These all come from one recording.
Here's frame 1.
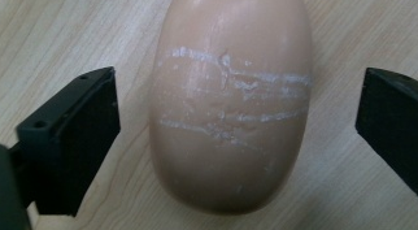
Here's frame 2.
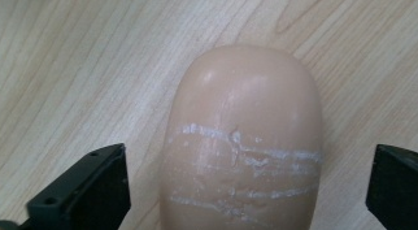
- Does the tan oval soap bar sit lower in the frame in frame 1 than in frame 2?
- No
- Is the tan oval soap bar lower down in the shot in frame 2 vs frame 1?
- Yes
